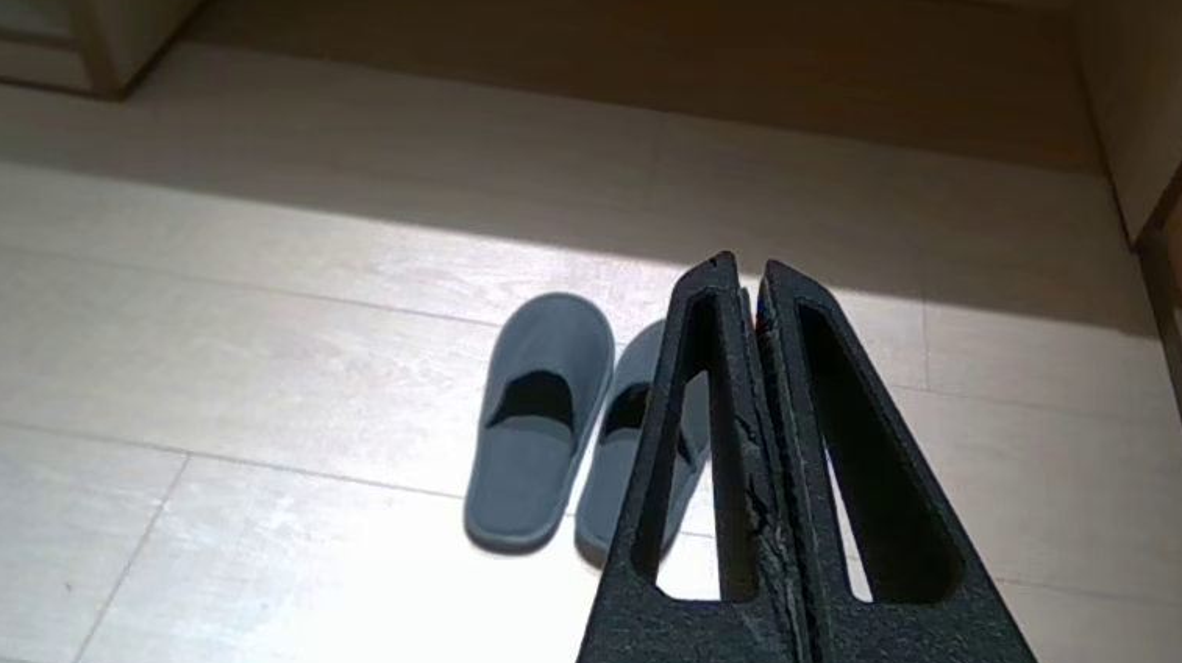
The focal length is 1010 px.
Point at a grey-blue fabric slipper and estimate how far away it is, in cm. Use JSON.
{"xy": [553, 343], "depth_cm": 89.6}
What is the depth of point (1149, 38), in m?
1.16
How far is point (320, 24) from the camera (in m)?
1.30
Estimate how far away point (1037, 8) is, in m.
1.47
